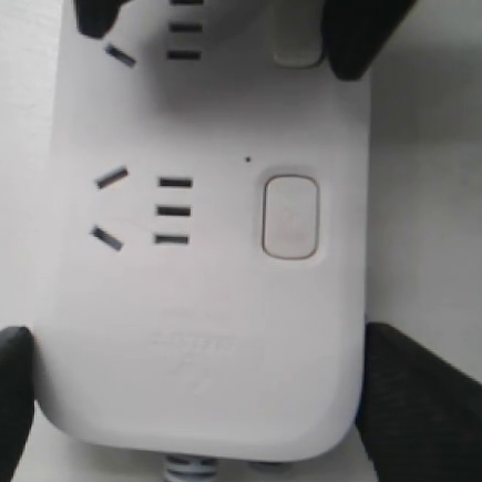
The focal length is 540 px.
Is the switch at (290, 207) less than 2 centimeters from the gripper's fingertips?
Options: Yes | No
No
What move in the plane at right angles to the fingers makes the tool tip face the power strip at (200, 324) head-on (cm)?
0.0 centimeters right / 1.7 centimeters up.
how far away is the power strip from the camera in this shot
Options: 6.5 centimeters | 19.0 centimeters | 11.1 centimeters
11.1 centimeters
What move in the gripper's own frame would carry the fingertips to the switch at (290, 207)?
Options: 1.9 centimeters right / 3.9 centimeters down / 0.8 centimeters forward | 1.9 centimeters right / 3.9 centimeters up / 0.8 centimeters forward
1.9 centimeters right / 3.9 centimeters up / 0.8 centimeters forward
